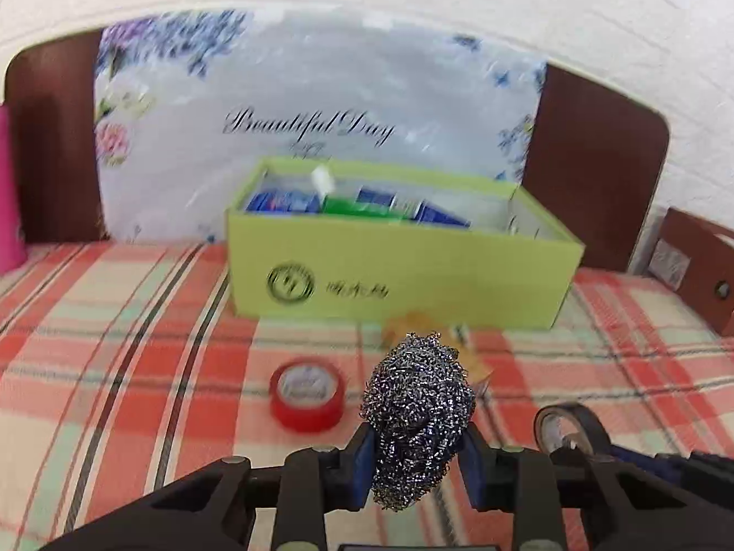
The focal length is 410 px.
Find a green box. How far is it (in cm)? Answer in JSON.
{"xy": [299, 264], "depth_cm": 28.7}
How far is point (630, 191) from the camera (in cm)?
47.7
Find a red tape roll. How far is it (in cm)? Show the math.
Location: (308, 390)
Edge pixels: (270, 395), (344, 395)
Size in pixels = 344 - 270 = 74 px
Actual size ≈ 4.4 cm
Distance = focal length × actual size / size in pixels = 410 × 4.4 / 74 = 24.4 cm
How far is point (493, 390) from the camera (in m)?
0.295
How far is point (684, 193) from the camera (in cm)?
52.0
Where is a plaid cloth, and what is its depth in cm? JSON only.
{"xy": [123, 375], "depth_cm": 23.0}
